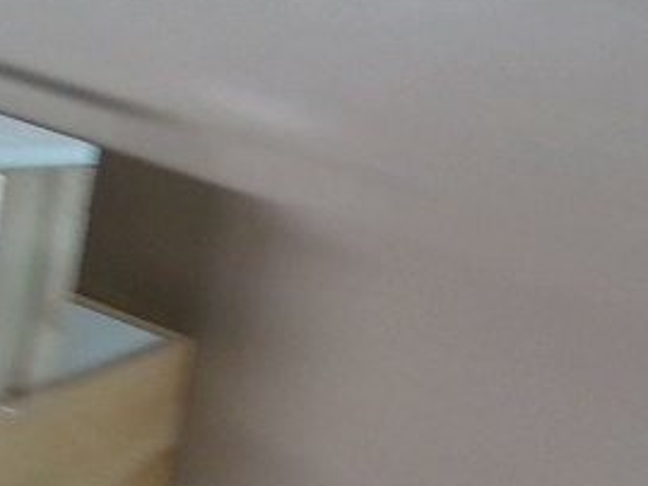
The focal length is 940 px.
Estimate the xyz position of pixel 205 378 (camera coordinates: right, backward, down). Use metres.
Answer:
(-0.073, -0.582, 0.086)

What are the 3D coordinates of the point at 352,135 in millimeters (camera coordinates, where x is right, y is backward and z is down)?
(17, -522, -57)

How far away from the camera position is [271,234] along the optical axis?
55.0cm

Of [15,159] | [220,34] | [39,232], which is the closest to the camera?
[15,159]

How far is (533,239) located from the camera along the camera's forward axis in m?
0.488

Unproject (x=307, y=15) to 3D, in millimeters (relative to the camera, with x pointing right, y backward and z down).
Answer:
(-8, -524, -121)

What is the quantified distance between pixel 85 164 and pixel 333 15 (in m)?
0.157

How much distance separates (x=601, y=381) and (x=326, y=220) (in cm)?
17.6

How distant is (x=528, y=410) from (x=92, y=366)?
0.778ft

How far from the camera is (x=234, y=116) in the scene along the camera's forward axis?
550 millimetres

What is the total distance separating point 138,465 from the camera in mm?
560

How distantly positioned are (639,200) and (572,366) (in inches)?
3.69

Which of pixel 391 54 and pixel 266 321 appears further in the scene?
pixel 266 321

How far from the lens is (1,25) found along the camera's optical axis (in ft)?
2.001

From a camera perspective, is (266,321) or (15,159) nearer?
(15,159)

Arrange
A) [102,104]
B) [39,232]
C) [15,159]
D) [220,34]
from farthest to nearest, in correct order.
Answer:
[102,104] → [220,34] → [39,232] → [15,159]

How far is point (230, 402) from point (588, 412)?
220mm

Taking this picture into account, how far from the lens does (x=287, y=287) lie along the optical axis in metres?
0.550

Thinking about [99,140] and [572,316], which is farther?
[99,140]

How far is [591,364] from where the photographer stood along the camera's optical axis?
483 mm

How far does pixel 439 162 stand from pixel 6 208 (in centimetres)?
21.8

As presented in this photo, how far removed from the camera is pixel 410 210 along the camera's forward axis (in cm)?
51.4

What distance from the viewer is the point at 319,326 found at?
1.789 ft
